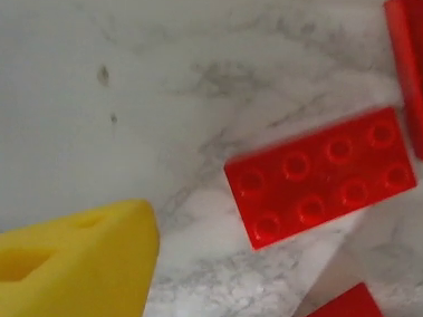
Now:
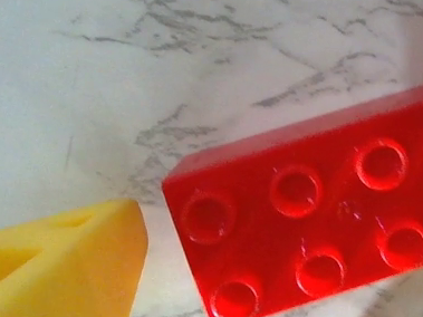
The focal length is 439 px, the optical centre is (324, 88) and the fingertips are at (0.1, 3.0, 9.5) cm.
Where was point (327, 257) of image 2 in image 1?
[314, 202]
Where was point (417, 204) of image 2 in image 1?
[360, 170]
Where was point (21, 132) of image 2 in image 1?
[130, 148]
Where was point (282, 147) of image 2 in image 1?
[288, 144]
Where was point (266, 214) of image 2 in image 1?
[280, 180]
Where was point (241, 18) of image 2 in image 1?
[257, 77]
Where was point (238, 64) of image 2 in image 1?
[256, 103]
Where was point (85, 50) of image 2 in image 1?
[168, 99]
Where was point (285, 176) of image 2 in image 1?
[291, 159]
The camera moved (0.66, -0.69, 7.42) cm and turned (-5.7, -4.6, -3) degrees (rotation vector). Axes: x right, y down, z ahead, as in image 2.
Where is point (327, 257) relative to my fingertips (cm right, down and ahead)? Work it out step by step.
Same point in image 1: (314, 202)
Lens distortion: small
Without the rotation = (314, 202) rotated by (5.7, 4.6, 3) degrees = (344, 157)
Parallax in y = 157 - 257 = -100 px
Pixels from centre = 157 - 88 = 69 px
Depth = (focal length * move down - pixels from centre * move ahead) / parallax = (439 * (-0.69) - 69 * 7.42) / (-100) = (-302.91 - 511.98) / (-100) = -814.89 / (-100) = 8.1 cm
Right of the camera = (x - centre x) * depth / focal length = (327 - 324) * 8.1 / 439 = 0.1 cm
Down from the camera = (y - centre y) * depth / focal length = (257 - 88) * 8.1 / 439 = 3.1 cm
Offset = (right, down, depth) - fingertips = (0.1, 3.1, 8.1) - (0.1, 3.0, 9.5) = (0.0, 0.1, -1.4) cm
Between the fingers? yes
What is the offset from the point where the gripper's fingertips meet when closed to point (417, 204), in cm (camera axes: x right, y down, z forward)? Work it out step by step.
Same point in image 1: (360, 170)
Lens distortion: small
Without the rotation = (360, 170) rotated by (5.7, 4.6, 3) degrees = (392, 129)
Parallax in y = 129 - 204 = -75 px
Pixels from centre = 129 - 88 = 41 px
Depth = (focal length * move down - pixels from centre * move ahead) / parallax = (439 * (-0.69) - 41 * 7.42) / (-75) = (-302.91 - 304.22) / (-75) = -607.13 / (-75) = 8.1 cm
Right of the camera = (x - centre x) * depth / focal length = (417 - 324) * 8.1 / 439 = 1.7 cm
Down from the camera = (y - centre y) * depth / focal length = (204 - 88) * 8.1 / 439 = 2.1 cm
Offset = (right, down, depth) - fingertips = (1.7, 2.1, 8.1) - (0.1, 3.0, 9.5) = (1.6, -0.9, -1.4) cm
Between the fingers? maybe
